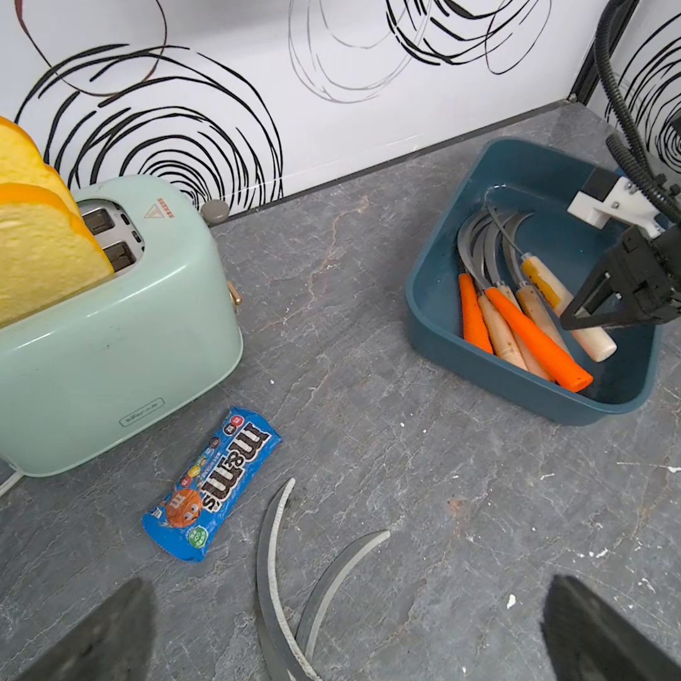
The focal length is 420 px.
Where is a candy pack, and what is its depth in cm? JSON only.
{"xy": [213, 482], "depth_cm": 37.7}
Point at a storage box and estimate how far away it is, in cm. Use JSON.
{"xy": [501, 379], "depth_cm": 41.3}
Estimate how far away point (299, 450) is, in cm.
41.2
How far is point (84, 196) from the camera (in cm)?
33.7
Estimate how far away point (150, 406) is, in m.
0.379
